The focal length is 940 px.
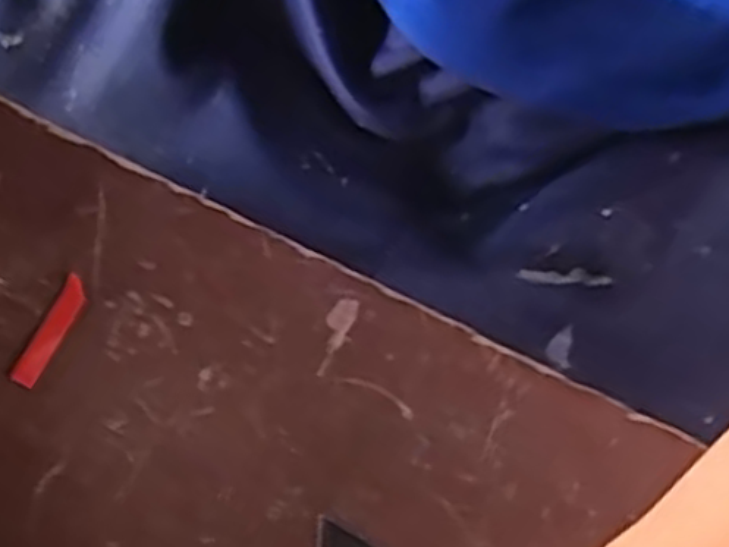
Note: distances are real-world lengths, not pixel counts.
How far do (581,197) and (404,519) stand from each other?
0.226m

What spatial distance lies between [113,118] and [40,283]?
17.6cm

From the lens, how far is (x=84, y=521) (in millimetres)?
250

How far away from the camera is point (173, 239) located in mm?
288

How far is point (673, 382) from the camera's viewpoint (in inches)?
16.45

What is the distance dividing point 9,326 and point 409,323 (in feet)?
0.397

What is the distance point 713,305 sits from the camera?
1.401ft

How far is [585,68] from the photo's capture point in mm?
425

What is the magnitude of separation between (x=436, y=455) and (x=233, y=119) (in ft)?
0.725

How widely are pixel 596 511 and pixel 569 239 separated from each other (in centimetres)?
19.1

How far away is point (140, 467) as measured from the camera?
258 millimetres

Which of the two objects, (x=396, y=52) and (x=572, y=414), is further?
(x=396, y=52)

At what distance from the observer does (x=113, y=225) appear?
286 mm

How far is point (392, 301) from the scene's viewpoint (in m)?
0.293

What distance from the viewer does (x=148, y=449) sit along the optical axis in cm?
26.1

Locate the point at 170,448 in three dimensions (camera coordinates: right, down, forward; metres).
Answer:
(-0.056, 0.051, 0.263)

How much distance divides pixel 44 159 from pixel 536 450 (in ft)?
0.570

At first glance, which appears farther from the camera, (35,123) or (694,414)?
(694,414)

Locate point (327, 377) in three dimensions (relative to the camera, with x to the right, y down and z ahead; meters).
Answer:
(-0.012, 0.031, 0.280)

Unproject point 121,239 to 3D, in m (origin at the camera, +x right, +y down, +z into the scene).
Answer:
(-0.076, -0.010, 0.285)
